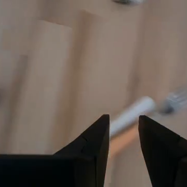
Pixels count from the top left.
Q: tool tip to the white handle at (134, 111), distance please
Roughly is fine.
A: 12cm
